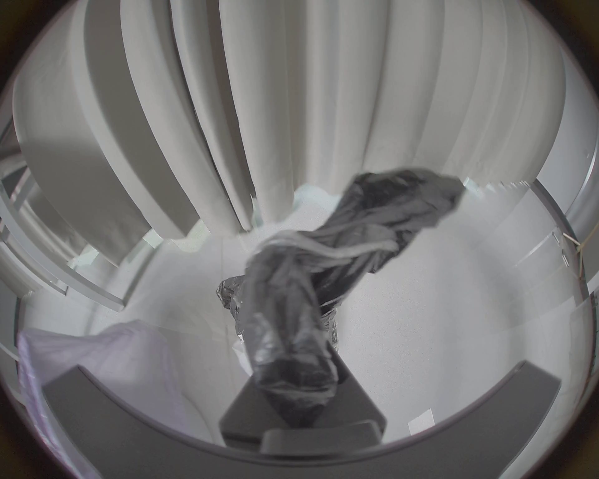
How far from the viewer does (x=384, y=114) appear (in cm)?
27.7

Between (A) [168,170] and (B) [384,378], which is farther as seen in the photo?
(A) [168,170]

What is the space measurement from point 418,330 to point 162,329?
460 millimetres

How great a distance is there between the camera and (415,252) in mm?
303

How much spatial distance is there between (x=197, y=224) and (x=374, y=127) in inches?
19.17

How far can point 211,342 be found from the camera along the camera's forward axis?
217 millimetres

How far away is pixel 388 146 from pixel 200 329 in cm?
55.9

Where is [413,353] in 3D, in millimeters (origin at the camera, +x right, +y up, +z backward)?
(185, -184, -194)

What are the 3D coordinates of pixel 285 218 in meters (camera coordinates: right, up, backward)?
(-0.029, 0.045, -0.337)

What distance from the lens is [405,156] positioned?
338mm

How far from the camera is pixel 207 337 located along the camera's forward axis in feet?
0.726

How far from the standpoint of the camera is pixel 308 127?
26.4cm

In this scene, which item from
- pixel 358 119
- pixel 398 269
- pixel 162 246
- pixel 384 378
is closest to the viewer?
pixel 384 378

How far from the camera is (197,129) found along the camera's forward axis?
14.9 centimetres

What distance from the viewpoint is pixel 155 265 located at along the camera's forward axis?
0.300 metres

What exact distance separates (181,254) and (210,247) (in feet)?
0.245

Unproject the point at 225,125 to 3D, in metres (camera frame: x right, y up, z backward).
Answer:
(-0.094, 0.144, -0.167)

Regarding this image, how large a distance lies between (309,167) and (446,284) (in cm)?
38.4

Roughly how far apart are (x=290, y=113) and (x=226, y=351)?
400 millimetres

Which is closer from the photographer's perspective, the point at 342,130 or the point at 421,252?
the point at 342,130

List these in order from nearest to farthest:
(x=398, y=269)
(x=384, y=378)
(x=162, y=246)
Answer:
(x=384, y=378) < (x=398, y=269) < (x=162, y=246)

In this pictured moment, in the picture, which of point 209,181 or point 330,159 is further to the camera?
point 330,159

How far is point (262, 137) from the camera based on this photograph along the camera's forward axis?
18.8 cm
